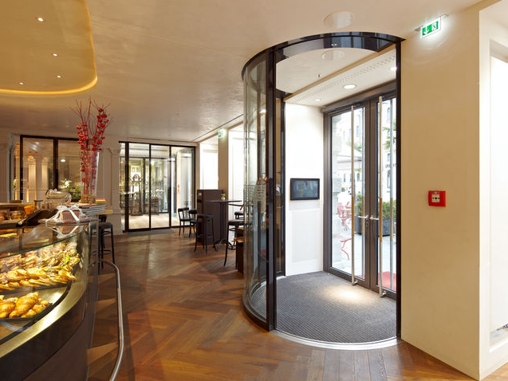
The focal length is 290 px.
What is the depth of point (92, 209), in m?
3.67
